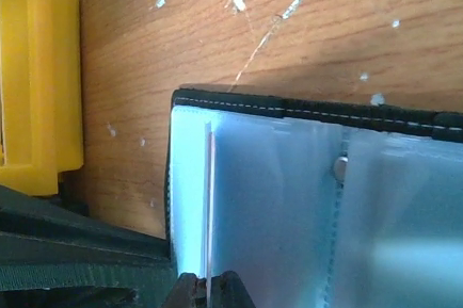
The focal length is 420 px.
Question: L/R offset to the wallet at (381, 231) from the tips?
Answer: right by 0.035 m

